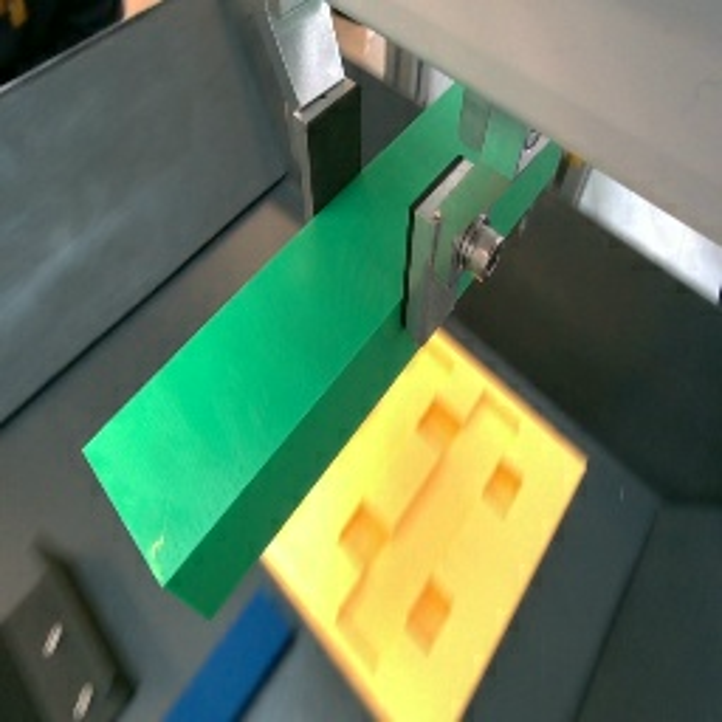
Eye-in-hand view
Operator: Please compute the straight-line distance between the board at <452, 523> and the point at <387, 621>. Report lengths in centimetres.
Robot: That's roughly 8.1 cm.
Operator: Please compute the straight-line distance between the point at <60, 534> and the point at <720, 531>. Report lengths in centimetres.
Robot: That's roughly 58.7 cm.
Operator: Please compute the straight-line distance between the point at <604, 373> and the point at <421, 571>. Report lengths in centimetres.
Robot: That's roughly 21.6 cm.
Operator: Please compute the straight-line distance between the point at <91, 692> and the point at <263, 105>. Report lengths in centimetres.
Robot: That's roughly 52.9 cm.
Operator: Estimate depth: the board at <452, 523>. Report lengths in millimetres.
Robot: The camera is 371 mm from the board at <452, 523>.
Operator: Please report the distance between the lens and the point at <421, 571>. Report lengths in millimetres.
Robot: The depth is 355 mm.
